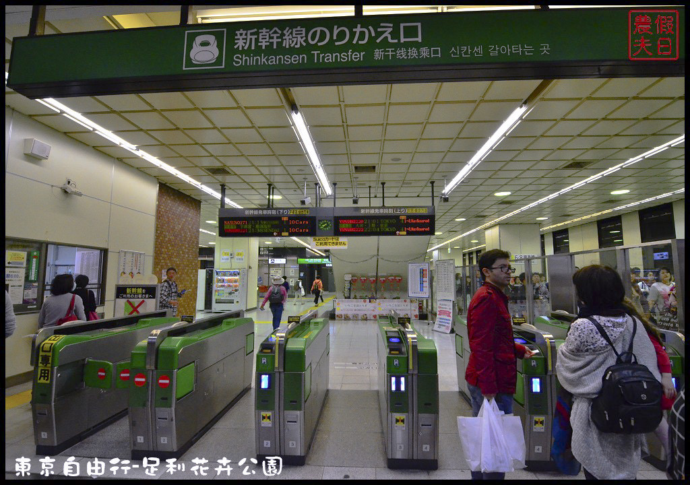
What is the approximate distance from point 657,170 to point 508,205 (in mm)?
4020

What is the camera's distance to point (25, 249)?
527cm

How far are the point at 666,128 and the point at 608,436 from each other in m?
6.26

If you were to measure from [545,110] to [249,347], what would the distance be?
17.5ft

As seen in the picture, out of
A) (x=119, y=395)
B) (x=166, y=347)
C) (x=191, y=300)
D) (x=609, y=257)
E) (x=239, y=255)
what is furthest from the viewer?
(x=239, y=255)

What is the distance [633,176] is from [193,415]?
1008 cm

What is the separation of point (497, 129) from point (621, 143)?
8.47 ft

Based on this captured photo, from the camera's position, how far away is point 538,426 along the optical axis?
3012 millimetres

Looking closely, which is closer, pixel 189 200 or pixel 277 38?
pixel 277 38

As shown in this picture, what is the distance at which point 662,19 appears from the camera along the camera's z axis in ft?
6.54

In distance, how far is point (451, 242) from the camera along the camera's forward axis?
894 inches

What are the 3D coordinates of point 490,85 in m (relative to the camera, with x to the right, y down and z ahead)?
(1.76, -1.90, 4.29)

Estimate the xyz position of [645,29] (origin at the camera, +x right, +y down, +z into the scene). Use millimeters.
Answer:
(1697, -1199, 1994)

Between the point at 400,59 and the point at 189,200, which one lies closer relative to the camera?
the point at 400,59

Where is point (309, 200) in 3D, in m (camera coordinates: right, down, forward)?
(-0.91, -1.09, 9.14)

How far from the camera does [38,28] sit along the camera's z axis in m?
2.66

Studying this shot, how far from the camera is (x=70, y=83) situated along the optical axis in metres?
2.21

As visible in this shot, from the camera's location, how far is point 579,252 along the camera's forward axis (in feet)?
16.5

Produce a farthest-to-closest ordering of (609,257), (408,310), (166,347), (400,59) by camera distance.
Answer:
1. (408,310)
2. (609,257)
3. (166,347)
4. (400,59)

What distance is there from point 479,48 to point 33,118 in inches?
250

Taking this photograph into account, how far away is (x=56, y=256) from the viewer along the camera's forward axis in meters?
5.91

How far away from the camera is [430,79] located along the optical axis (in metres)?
2.20

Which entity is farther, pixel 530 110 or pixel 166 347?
pixel 530 110
